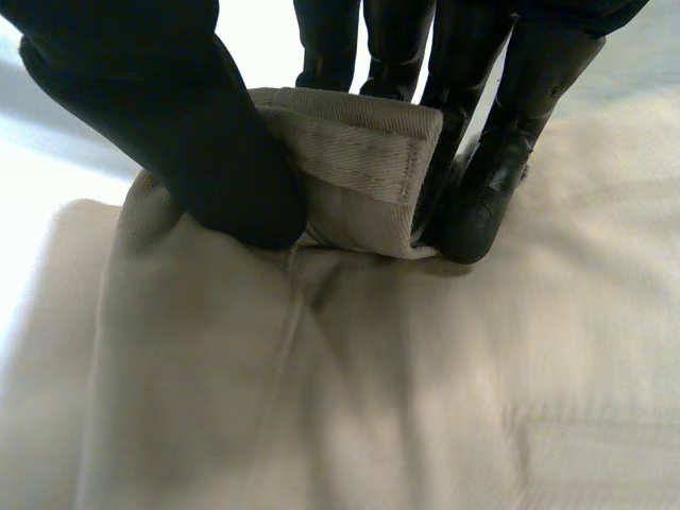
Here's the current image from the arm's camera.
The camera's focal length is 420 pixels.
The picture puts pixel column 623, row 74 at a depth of 24 inches.
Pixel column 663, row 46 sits 22 inches from the camera.
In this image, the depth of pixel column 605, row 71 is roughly 24 inches.
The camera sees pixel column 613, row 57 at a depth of 24 inches.
